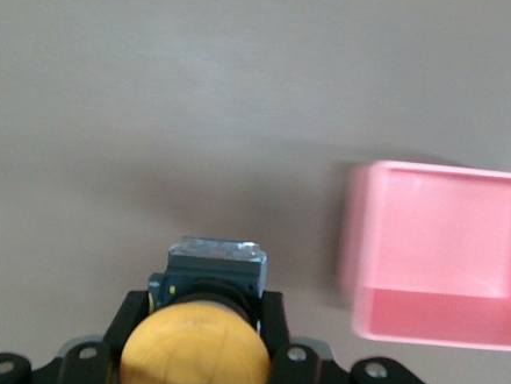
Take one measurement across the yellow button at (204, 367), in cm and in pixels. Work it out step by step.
Actual size: about 3.7 cm
Edges: (121, 367), (268, 367)
Size in pixels = 268 - 121 = 147 px
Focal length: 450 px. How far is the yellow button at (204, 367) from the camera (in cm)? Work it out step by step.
Distance = focal length * actual size / size in pixels = 450 * 3.7 / 147 = 11.3 cm
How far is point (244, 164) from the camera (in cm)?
33.3
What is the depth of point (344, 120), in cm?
33.3
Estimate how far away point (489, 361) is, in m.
0.348
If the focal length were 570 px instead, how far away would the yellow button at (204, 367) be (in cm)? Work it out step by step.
Distance = focal length * actual size / size in pixels = 570 * 3.7 / 147 = 14.3 cm
